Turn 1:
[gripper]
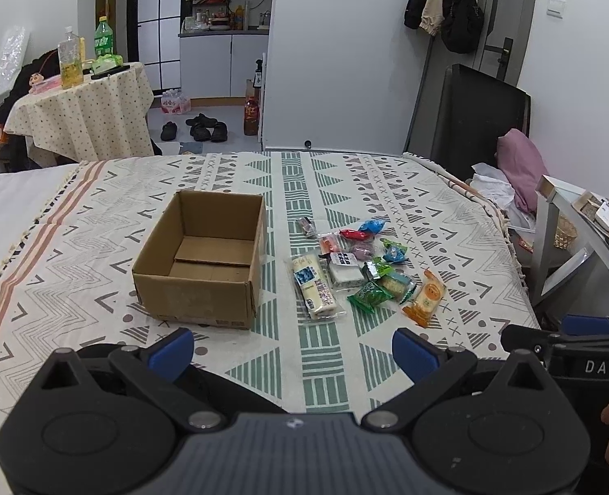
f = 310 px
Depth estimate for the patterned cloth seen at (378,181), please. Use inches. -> 30.0
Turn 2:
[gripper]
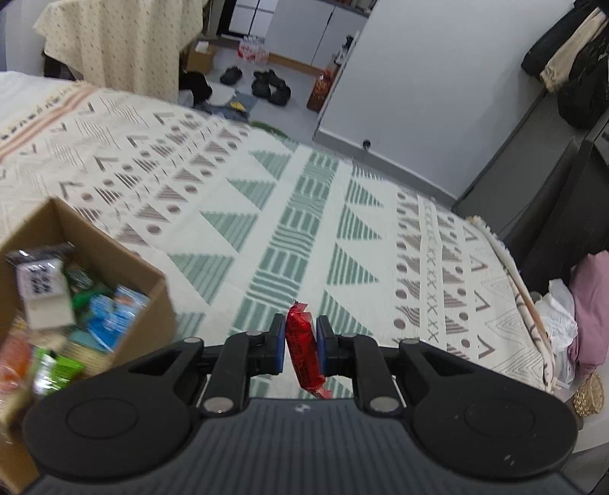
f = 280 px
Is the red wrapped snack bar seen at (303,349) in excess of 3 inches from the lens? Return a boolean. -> True
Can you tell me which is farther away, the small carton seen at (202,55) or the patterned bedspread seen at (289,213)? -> small carton
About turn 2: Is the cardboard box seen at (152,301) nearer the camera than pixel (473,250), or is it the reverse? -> cardboard box seen at (152,301)
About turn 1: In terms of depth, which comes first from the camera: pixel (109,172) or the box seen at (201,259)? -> box seen at (201,259)
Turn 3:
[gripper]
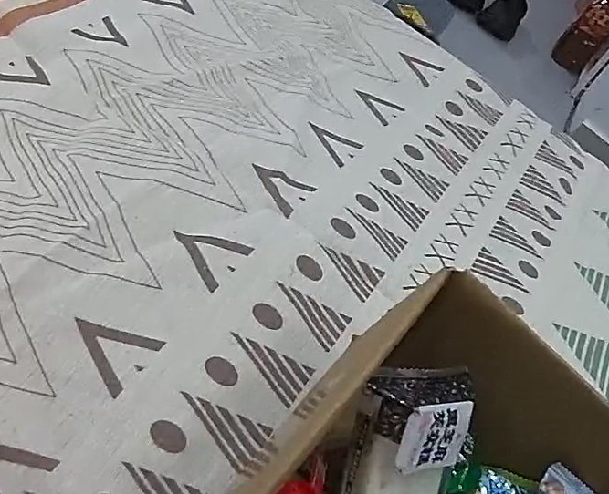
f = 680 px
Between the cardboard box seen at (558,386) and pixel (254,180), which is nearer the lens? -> cardboard box seen at (558,386)
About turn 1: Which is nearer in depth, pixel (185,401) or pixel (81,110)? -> pixel (185,401)
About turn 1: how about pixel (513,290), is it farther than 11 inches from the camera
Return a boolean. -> True
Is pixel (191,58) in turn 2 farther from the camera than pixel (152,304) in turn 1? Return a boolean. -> True
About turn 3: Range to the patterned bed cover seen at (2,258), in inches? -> 12.7
